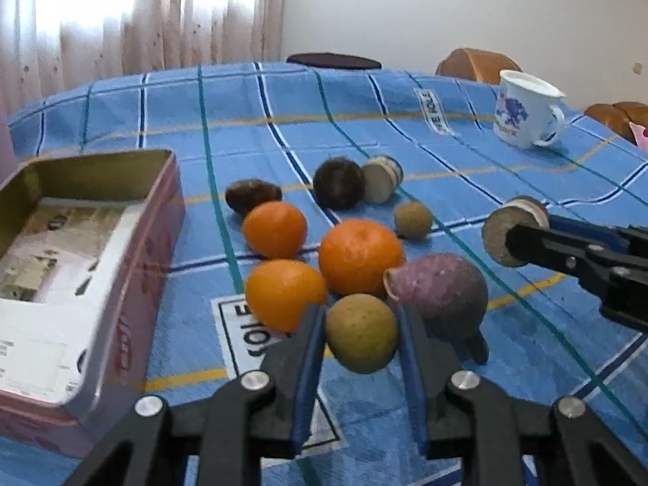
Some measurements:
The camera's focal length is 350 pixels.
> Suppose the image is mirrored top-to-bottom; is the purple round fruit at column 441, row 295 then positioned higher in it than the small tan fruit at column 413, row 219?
yes
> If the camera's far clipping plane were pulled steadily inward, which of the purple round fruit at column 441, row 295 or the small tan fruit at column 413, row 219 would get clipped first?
the small tan fruit
